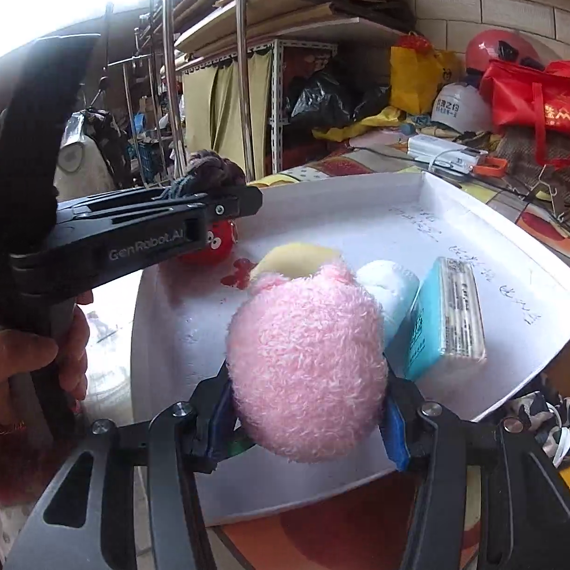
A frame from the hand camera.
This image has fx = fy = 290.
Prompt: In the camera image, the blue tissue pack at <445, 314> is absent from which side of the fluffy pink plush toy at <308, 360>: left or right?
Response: left

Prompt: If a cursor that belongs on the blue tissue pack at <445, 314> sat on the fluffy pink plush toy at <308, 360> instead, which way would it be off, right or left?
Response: left

